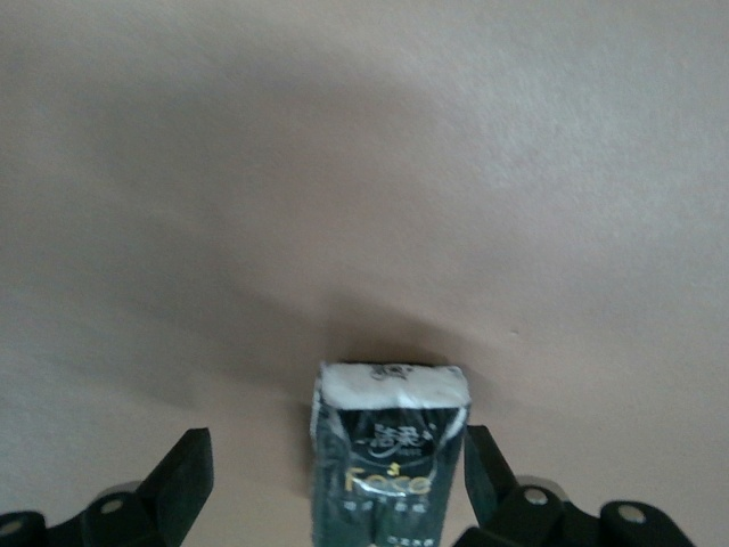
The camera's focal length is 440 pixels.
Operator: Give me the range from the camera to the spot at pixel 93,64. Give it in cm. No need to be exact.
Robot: 14 cm
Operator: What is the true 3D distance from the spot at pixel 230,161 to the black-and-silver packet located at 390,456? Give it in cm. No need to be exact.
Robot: 11 cm
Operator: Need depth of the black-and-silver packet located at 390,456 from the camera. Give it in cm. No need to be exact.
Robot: 15 cm
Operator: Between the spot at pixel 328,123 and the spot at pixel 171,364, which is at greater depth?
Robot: the spot at pixel 171,364
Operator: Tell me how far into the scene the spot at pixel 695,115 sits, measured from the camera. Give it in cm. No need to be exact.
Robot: 14 cm
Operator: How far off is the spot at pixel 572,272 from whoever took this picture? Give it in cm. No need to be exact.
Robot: 15 cm
